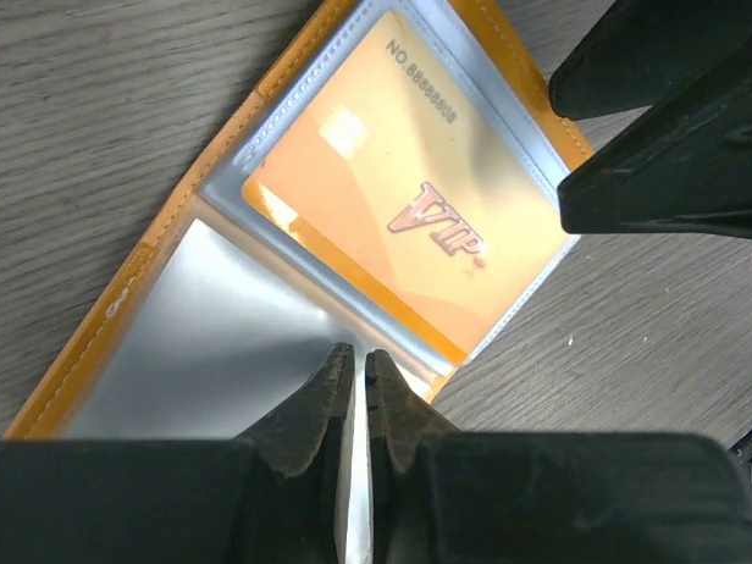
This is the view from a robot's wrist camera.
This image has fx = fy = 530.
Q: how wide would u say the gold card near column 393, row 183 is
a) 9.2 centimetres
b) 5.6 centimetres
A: b)
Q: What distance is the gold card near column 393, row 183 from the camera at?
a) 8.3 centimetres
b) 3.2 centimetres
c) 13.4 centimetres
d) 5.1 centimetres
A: c)
